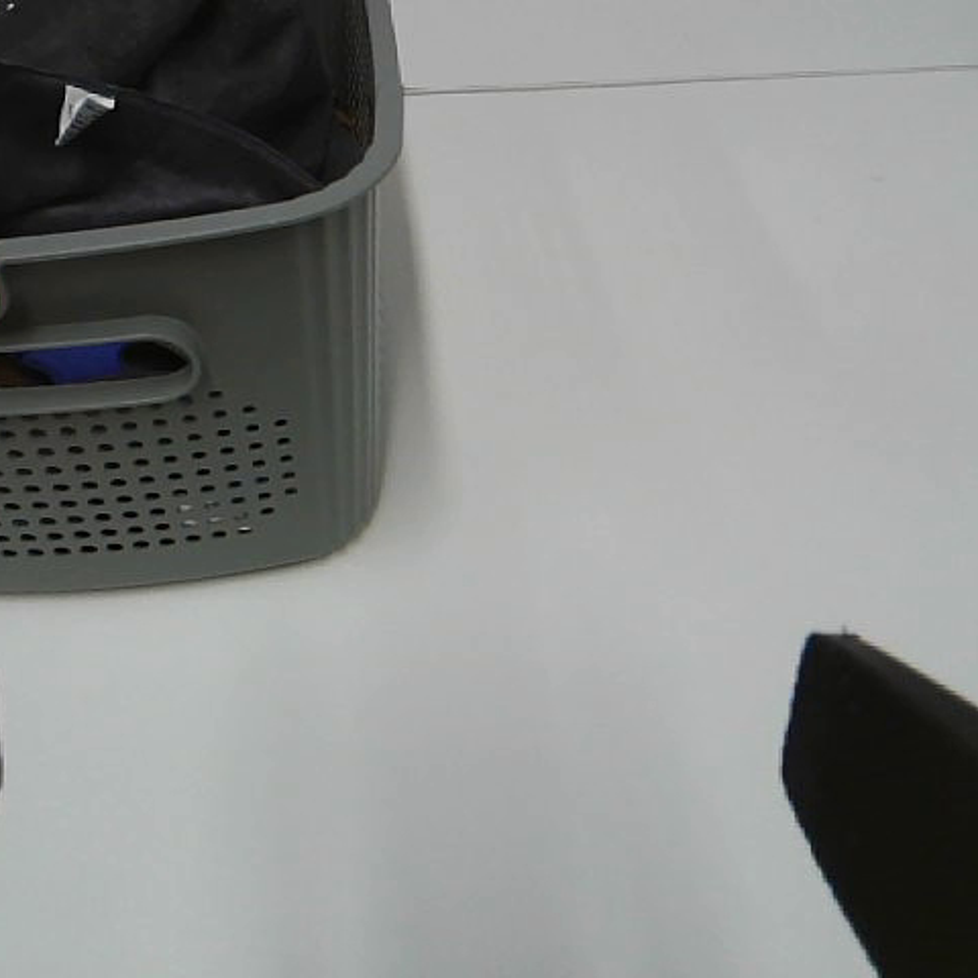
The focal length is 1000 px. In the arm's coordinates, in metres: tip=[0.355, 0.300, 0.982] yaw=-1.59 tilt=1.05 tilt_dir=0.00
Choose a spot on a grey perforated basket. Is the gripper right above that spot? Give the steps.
Grey perforated basket: pixel (94, 479)
Going straight down, the gripper lands: below the picture
Offset right in the picture ≈ -0.107 m
Offset up in the picture ≈ 0.169 m
Picture right, in the arm's axes = (cos(yaw), sin(yaw)) = (cos(-1.59), sin(-1.59)) = (-0.019, -1.000)
Picture up, in the arm's axes = (-sin(yaw), cos(yaw)) = (1.000, -0.019)
Move = offset right · picture right + offset up · picture up = -0.107 · (-0.019, -1.000) + 0.169 · (1.000, -0.019) = (0.171, 0.104) m
New position = tip + move = (0.355, 0.300) + (0.171, 0.104) = (0.526, 0.404) m
Length of the move = √(0.171² + 0.104²) = 0.200 m
Lined up (within 0.02 m)? 0.200 ≥ 0.02, so no
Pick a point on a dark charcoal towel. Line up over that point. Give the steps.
Dark charcoal towel: pixel (135, 113)
Going straight down, the gripper lands: below the picture
Offset right in the picture ≈ -0.119 m
Offset up in the picture ≈ 0.364 m
Picture right, in the arm's axes = (cos(yaw), sin(yaw)) = (cos(-1.59), sin(-1.59)) = (-0.019, -1.000)
Picture up, in the arm's axes = (-sin(yaw), cos(yaw)) = (1.000, -0.019)
Move = offset right · picture right + offset up · picture up = -0.119 · (-0.019, -1.000) + 0.364 · (1.000, -0.019) = (0.366, 0.112) m
New position = tip + move = (0.355, 0.300) + (0.366, 0.112) = (0.721, 0.412) m
Length of the move = √(0.366² + 0.112²) = 0.383 m
Lined up before moving (within 0.02 m)? 0.383 ≥ 0.02, so no
